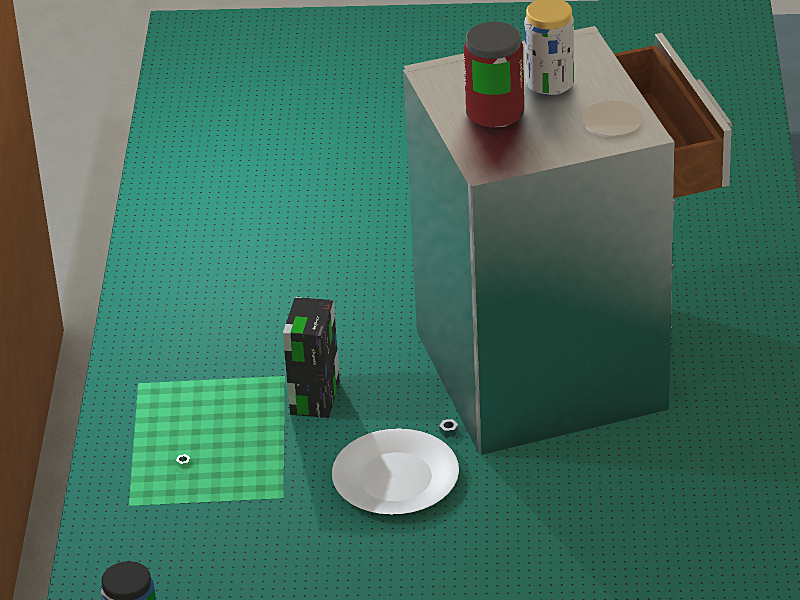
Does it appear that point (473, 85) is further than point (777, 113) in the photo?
No

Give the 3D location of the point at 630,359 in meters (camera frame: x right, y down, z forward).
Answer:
(0.356, 0.092, 4.285)

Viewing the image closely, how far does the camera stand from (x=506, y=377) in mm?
4229

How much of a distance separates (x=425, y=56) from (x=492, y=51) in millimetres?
1182

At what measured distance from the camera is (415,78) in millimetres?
4212

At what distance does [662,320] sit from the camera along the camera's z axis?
425.6 cm

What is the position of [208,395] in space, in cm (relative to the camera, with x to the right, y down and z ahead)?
(-30.7, 15.3, 445.0)

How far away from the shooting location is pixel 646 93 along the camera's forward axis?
171.89 inches

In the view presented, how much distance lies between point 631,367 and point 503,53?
1.894ft

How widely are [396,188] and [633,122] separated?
0.86m

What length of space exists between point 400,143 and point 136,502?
3.323 feet

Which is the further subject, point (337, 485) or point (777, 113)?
point (777, 113)

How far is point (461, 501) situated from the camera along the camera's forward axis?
13.874ft

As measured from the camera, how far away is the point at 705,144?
13.486 ft

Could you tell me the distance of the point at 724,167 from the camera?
163.18 inches

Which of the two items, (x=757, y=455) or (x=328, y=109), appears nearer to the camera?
(x=757, y=455)

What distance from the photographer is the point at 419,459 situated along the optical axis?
4302 millimetres

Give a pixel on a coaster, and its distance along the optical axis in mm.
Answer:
(612,119), 4097 mm
